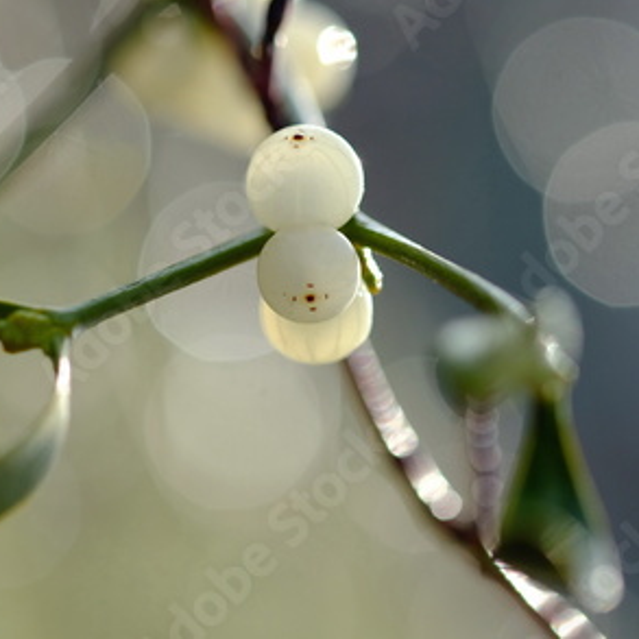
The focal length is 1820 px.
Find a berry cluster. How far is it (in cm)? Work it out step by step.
Position in the image: (308, 245)
Endpoints: (299, 125), (319, 363)
Span in the image = √((319 - 299)² + (363 - 125)²) = 239 px
Physical span ≈ 1.7 cm
Distance = focal length · physical span / span in the image = 1820 · 1.7 / 239 = 12.9 cm
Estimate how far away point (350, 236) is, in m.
0.131
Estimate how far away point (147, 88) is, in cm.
17.3
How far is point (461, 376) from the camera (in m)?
0.118
